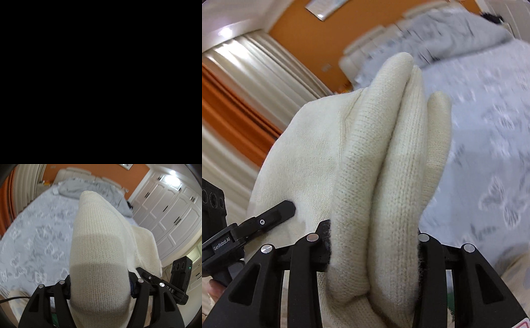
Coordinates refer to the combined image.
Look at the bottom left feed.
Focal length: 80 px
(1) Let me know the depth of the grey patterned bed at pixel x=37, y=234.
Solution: I'd say 0.381 m.
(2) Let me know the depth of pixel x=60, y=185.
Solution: I'd say 0.912 m.
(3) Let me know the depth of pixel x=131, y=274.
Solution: I'd say 0.092 m.
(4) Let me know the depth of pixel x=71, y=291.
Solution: I'd say 0.068 m.
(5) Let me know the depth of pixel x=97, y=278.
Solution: I'd say 0.069 m.
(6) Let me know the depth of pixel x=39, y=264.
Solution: I'd say 0.299 m.
